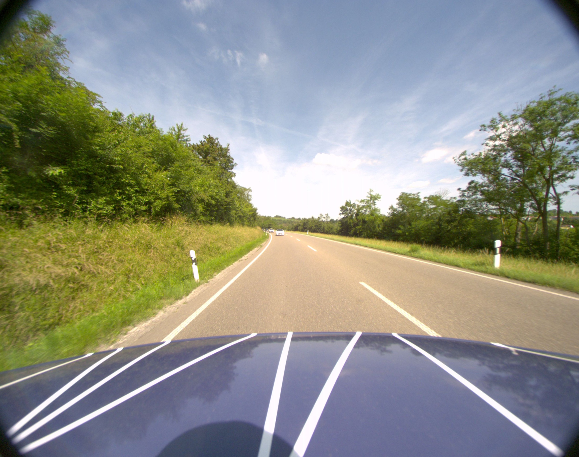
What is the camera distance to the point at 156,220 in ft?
38.3

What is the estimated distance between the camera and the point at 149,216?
11042mm

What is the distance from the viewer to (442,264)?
830cm

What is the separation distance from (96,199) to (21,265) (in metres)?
4.22

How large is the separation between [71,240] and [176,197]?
326 inches

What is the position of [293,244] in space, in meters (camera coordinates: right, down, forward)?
(0.27, 1.38, 20.88)

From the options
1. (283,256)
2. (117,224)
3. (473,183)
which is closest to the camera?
(117,224)

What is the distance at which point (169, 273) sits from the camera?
7.75 m

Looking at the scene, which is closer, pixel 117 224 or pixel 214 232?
pixel 117 224

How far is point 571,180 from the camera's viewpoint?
17.6 meters

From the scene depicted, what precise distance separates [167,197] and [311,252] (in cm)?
932

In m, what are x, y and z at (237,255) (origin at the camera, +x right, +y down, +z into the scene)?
(-3.05, 1.42, 11.58)

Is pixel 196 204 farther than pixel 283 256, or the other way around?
pixel 196 204

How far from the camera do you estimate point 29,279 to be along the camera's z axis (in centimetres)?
420

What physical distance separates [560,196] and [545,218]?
11.7 feet

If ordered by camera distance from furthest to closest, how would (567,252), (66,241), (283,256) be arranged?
(567,252), (283,256), (66,241)

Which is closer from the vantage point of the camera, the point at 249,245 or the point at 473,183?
the point at 249,245

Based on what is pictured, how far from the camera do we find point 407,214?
1566 inches

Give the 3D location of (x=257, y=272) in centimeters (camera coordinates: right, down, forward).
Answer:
(-127, 163, 787)

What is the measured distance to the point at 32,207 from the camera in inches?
227

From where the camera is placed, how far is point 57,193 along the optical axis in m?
6.73

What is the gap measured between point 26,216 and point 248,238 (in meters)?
18.4

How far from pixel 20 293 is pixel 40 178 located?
12.8 ft
